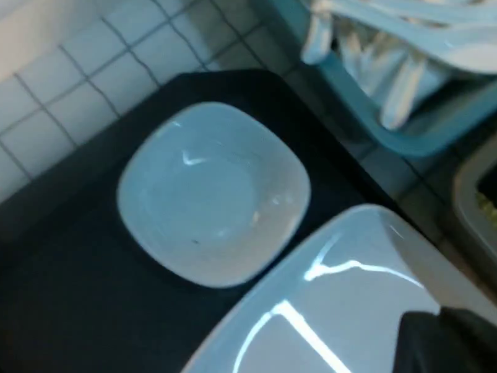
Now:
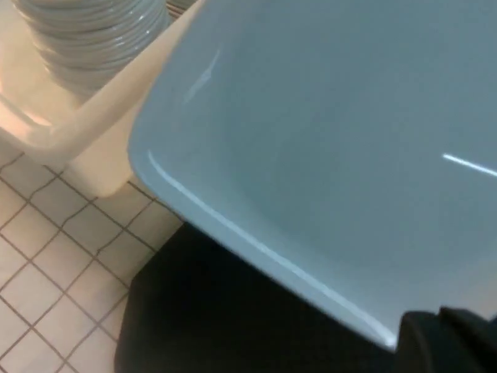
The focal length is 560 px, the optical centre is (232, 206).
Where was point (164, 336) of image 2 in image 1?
[18, 288]
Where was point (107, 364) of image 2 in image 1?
out of view
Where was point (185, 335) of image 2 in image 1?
[45, 292]
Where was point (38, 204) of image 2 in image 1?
out of view
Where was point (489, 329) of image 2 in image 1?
on the gripper
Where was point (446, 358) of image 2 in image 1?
on the gripper
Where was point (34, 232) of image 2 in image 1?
out of view
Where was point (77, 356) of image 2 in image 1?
out of view
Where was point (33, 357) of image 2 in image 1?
out of view
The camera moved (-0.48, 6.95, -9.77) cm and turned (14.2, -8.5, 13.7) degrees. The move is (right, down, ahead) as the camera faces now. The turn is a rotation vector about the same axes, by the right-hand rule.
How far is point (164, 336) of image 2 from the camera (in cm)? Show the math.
In image 1: (18, 288)
Lens distortion: small
Corrected for the turn = (18, 288) rotated by (-14.2, 8.5, -13.7) degrees = (138, 472)
Disparity in y = 472 − 336 = 136 px
Pixels from centre = 472 − 206 = 266 px
Depth = (focal length × move down − pixels from centre × move ahead) ÷ disparity = (560 × 6.95 − 266 × (-9.77)) ÷ 136 = (3892 − (-2598.82)) ÷ 136 = 6490.82 ÷ 136 = 47.7 cm
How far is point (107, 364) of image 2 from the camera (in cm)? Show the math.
In image 1: out of view, so can't triangulate
Estimated depth ≈ 47.1 cm
